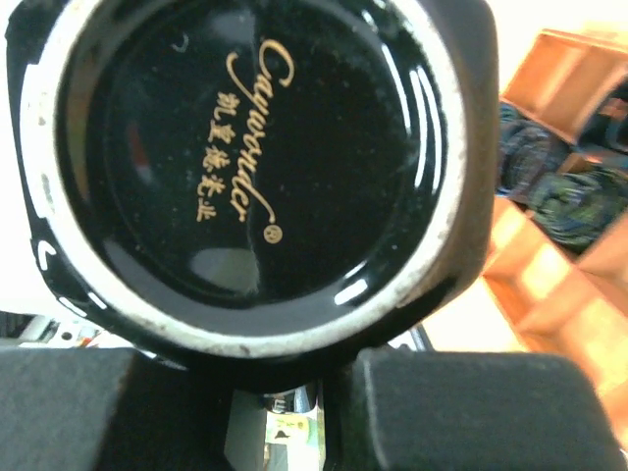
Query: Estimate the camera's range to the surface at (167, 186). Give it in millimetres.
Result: 69 millimetres
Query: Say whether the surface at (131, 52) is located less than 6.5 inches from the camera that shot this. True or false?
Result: true
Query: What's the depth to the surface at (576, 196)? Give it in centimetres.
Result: 33.2 centimetres
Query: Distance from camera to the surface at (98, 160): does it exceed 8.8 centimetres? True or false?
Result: false
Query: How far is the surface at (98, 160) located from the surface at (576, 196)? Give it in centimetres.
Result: 37.9 centimetres
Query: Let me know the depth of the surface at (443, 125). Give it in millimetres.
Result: 65 millimetres
